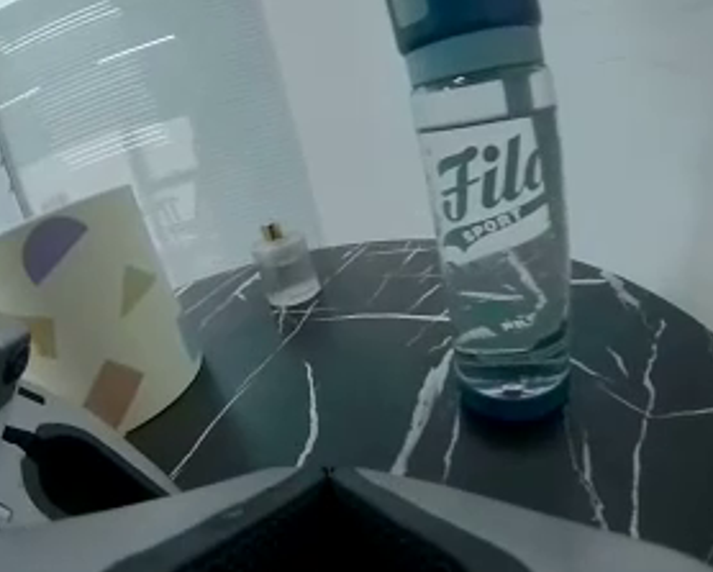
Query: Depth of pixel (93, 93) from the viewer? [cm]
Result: Maybe 112.0 cm.
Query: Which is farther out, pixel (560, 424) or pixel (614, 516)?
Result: Pixel (560, 424), I'd say.
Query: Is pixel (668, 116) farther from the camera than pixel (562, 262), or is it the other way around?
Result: Pixel (668, 116) is further away.
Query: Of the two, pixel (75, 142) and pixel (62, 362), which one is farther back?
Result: Pixel (75, 142) lies farther out.
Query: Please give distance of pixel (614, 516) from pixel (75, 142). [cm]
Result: The distance is about 164.7 cm.
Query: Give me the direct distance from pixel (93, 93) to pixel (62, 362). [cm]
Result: About 134.8 cm, straight-line.
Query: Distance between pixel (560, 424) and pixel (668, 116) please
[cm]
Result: Close to 31.9 cm.
